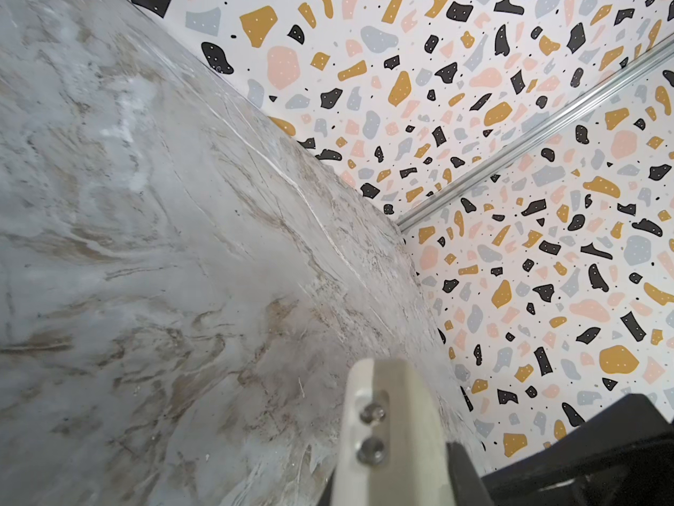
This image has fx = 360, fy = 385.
Query: The spot at pixel x=439, y=381 — depth? A rough figure will do.
Result: 63 centimetres
Query: Estimate the real-world distance between the spot at pixel x=261, y=448 and the spot at pixel x=414, y=5. A rough figure will do.
Result: 57 centimetres
Query: Estimate depth: the spot at pixel x=596, y=37. A rough figure will do.
Result: 64 centimetres
